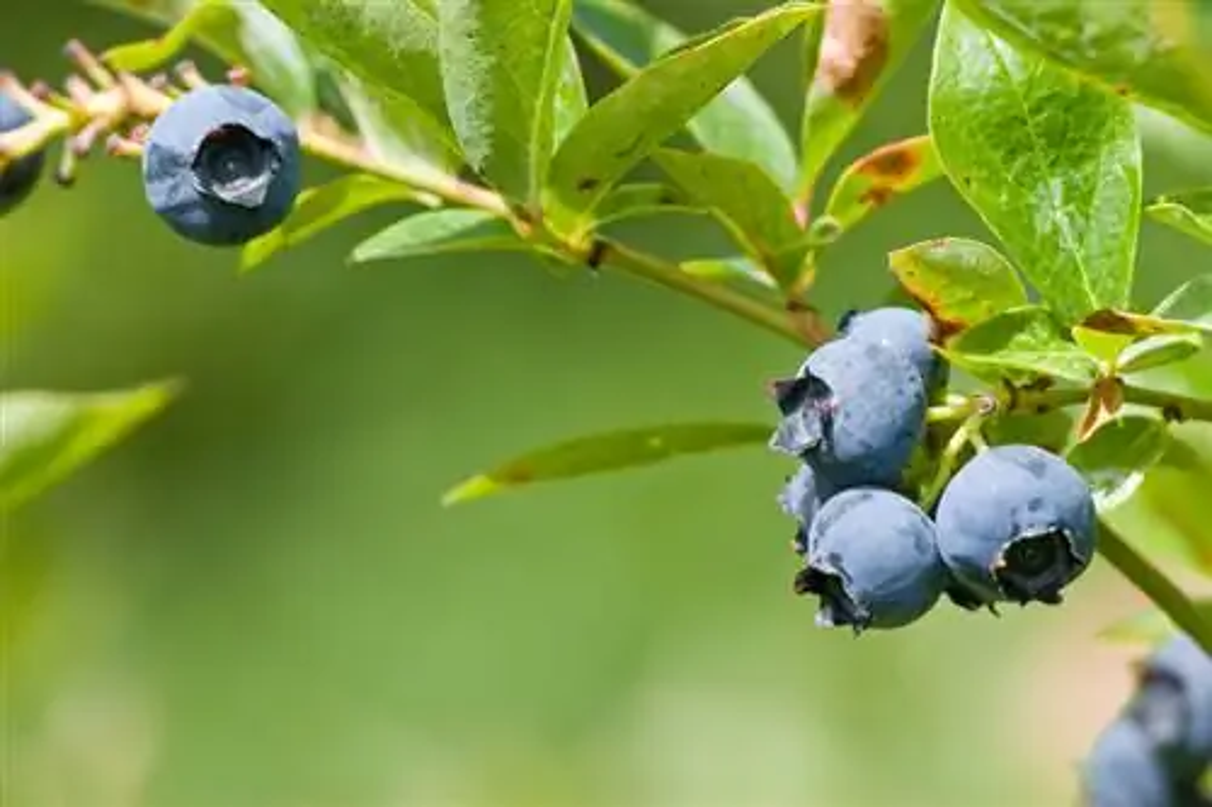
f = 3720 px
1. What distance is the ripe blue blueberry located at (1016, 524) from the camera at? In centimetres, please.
About 29.4 cm from the camera.
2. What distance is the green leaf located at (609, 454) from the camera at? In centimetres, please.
About 36.7 cm from the camera.
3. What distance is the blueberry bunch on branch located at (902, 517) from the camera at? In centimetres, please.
About 30.5 cm from the camera.
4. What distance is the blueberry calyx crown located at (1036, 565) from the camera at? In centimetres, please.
About 30.7 cm from the camera.
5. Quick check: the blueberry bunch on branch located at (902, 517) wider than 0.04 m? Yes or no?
No.
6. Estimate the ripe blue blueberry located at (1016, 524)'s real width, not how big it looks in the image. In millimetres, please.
Something like 13 mm.
